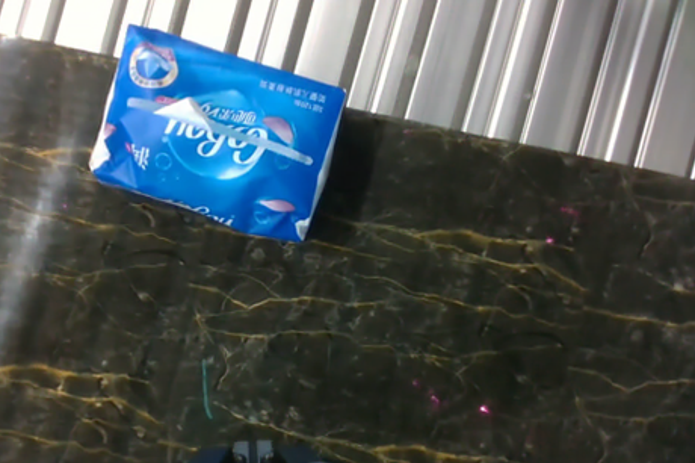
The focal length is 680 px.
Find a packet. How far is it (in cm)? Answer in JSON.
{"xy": [219, 129], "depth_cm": 40.0}
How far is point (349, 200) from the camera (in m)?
0.46
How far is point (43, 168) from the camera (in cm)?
45.5
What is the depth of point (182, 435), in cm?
45.5
